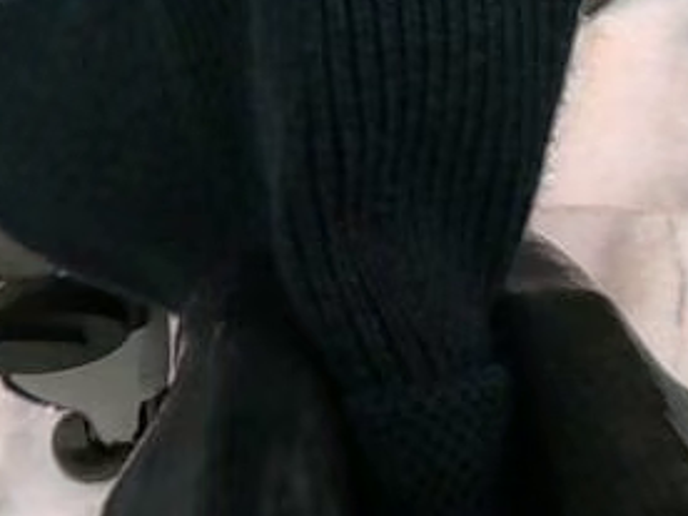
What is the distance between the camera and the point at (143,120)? around 0.10 m
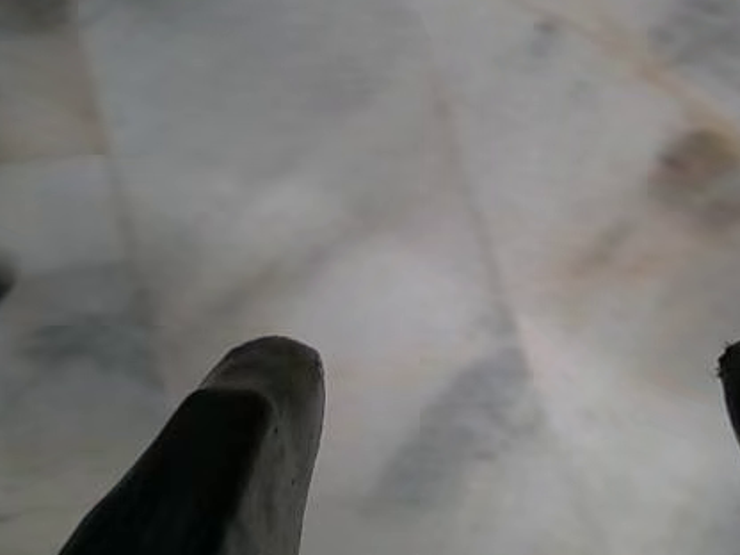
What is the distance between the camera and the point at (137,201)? around 0.68 m
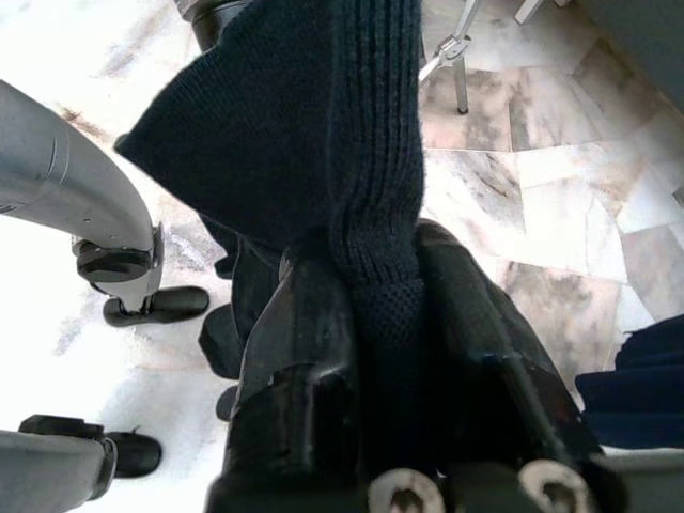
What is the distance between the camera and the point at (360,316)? around 0.07 m
